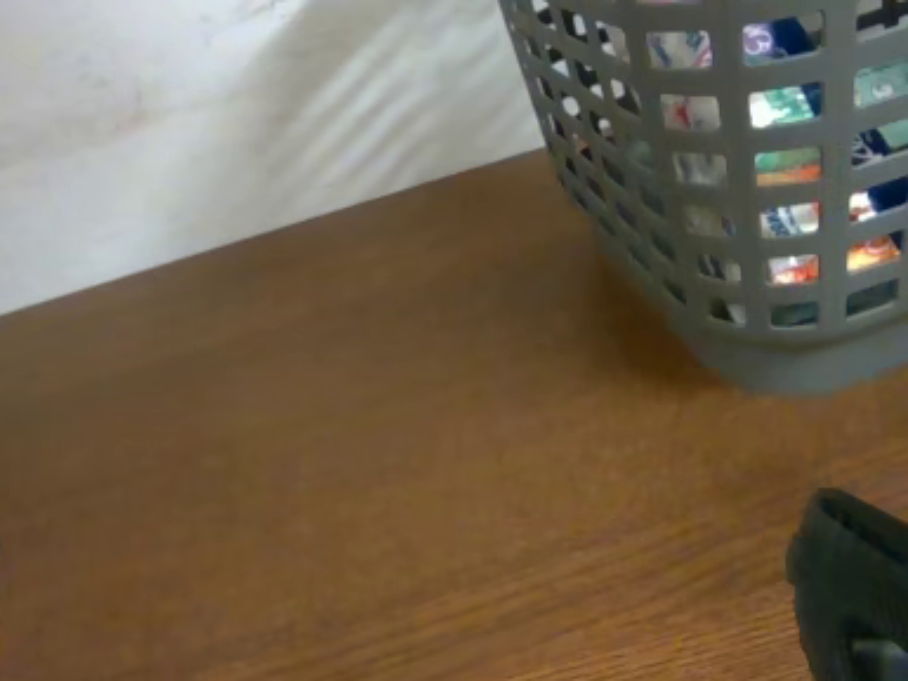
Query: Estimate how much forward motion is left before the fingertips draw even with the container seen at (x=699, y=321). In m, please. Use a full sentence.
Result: Measured along the approach axis, the fingertips are short of the container seen at (x=699, y=321) by 0.216 meters.
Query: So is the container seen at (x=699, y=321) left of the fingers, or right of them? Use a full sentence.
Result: Relative to my fingers, the container seen at (x=699, y=321) is on my right.
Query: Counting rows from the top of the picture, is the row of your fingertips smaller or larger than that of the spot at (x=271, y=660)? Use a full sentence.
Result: The row number is smaller for the fingertips.
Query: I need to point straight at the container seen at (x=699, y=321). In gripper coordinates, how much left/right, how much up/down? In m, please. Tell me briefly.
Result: You'd move 0.121 meters to the right and 0.095 meters down.
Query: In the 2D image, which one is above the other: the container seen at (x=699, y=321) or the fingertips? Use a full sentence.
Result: In the 2D image, the container seen at (x=699, y=321) is above the fingertips.
